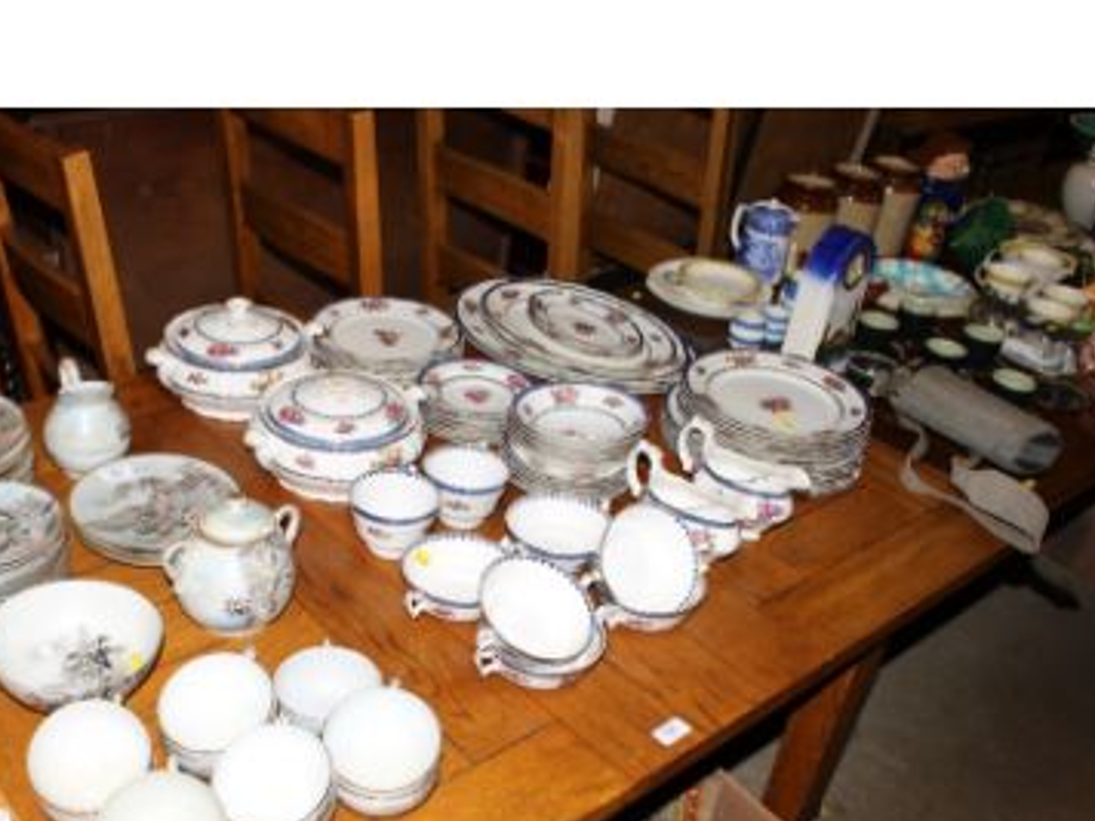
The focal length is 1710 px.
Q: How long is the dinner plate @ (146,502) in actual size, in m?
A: 0.21 meters.
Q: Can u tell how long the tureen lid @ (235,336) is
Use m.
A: 0.19 meters.
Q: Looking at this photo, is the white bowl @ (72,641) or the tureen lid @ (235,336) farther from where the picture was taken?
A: The tureen lid.
